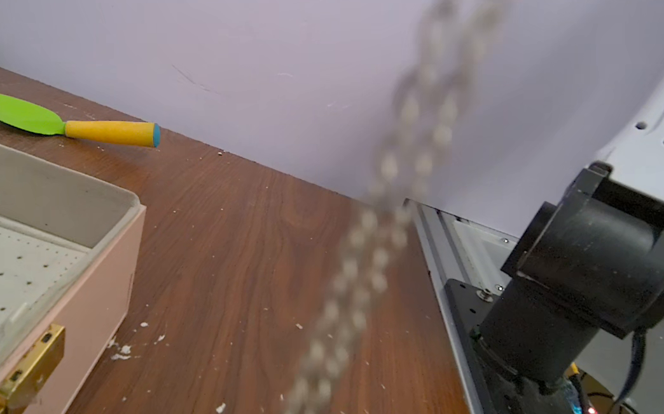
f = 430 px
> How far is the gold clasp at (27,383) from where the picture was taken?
approx. 13.5 centimetres
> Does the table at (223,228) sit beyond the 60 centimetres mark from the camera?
no
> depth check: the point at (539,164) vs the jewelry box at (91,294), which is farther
the point at (539,164)
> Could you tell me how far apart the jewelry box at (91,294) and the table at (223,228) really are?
approx. 21.4 centimetres
